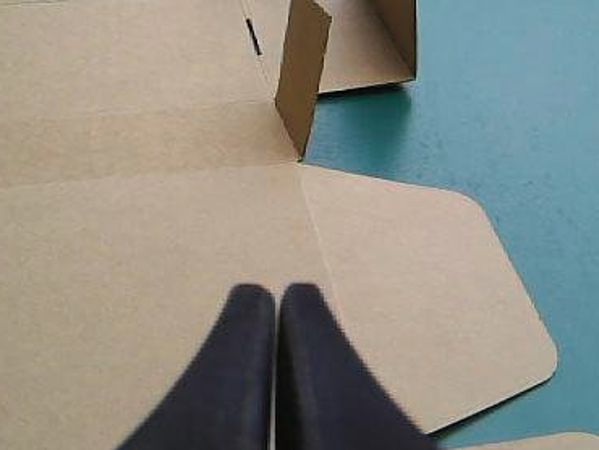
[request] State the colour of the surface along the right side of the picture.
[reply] Teal, or blue-green.
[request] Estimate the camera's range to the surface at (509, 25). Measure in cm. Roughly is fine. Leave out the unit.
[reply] 64
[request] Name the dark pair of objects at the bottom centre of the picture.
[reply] They are the fingers of the gripper.
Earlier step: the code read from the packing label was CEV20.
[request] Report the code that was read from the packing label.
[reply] CEV20
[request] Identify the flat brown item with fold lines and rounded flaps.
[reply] It is an unfolded cardboard box.
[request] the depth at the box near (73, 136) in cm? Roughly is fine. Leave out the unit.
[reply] 51
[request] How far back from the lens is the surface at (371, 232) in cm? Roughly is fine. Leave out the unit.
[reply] 45
